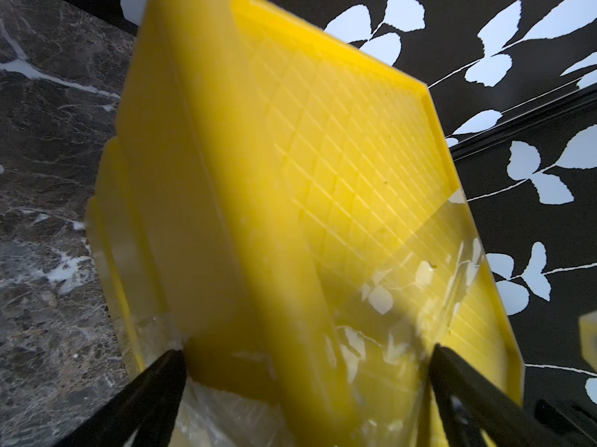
Query: Between the spot at (294, 333) and the spot at (66, 424), which is nearer the lens?
Result: the spot at (294, 333)
Query: Which is closer to the camera if you compare the spot at (374, 383) and the spot at (552, 190)?
Result: the spot at (374, 383)
Query: depth of the spot at (374, 88)
Result: 12.5 centimetres
Query: What distance is the spot at (567, 219) from the camera at?
Result: 52.4 centimetres
